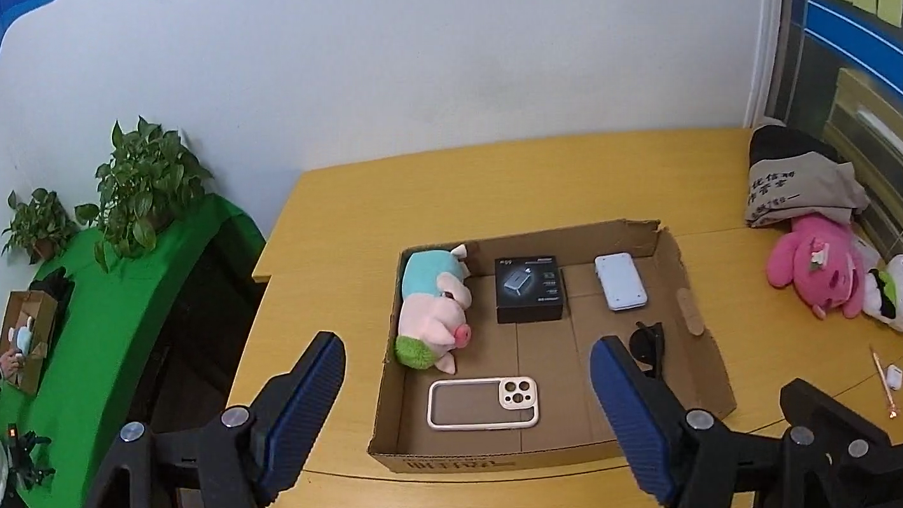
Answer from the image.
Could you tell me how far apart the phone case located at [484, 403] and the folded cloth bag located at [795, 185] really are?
approx. 27.9 inches

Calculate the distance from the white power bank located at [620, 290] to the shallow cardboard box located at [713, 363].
approx. 7.8 inches

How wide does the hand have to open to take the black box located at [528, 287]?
approx. 4.1 inches

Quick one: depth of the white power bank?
approx. 23.1 inches

